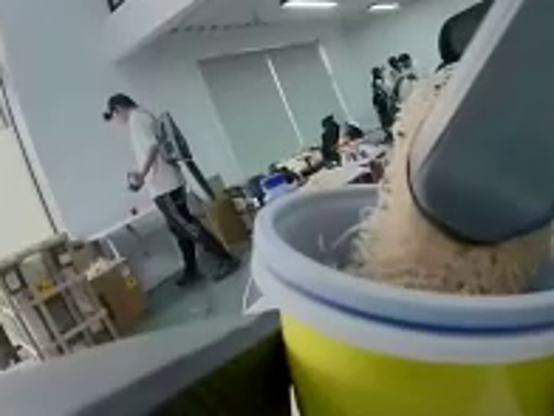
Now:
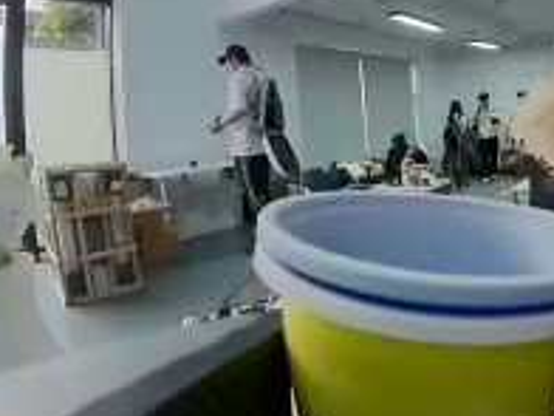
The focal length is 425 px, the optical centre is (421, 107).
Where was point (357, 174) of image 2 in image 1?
[298, 167]
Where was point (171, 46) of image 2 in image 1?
[71, 102]
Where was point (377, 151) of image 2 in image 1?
[311, 140]
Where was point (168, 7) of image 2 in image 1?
[57, 63]
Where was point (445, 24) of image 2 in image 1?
out of view
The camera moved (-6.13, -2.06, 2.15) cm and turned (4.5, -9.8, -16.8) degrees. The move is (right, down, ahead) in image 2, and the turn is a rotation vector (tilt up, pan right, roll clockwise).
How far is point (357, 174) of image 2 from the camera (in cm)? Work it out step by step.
Match in image 1: (298, 167)
Lens distortion: small
Corrected for the turn = (298, 167) rotated by (-4.5, 9.8, 16.8) degrees = (356, 171)
Shift in y = 171 - 174 = -3 px, too small to triangulate
Depth ≈ 622.3 cm
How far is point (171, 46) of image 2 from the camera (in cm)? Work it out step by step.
Match in image 1: (71, 102)
Lens distortion: too large to triangulate
Depth ≈ 406.7 cm
